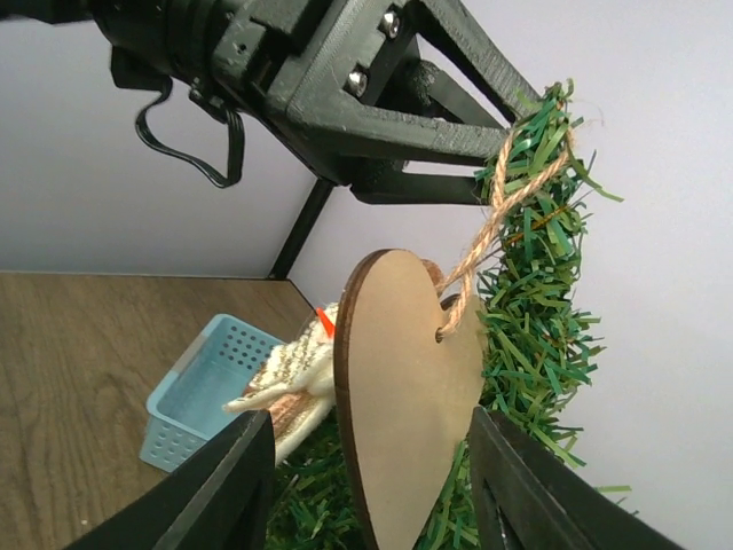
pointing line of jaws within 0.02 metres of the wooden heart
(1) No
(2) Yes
2
